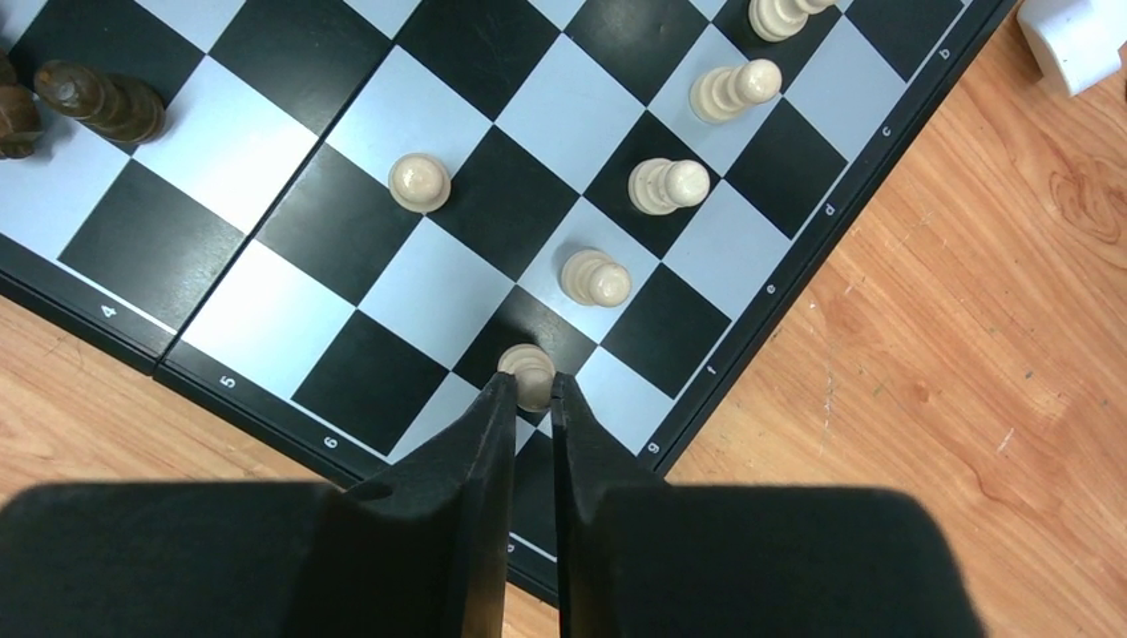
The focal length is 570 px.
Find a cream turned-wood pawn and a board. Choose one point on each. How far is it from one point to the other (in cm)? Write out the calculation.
Cream turned-wood pawn: pixel (734, 87), depth ≈ 14.9 cm
Board: pixel (217, 246), depth ≈ 14.7 cm
Difference in the image plane ≈ 14.1 cm
Depth difference = 14.9 - 14.7 = 0.2 cm
Total distance = sqrt(difference in the image plane^2 + depth difference^2) = sqrt(14.1^2 + 0.2^2) = 14.1 cm
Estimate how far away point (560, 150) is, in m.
0.161
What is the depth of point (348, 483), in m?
0.165
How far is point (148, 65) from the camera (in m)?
0.137
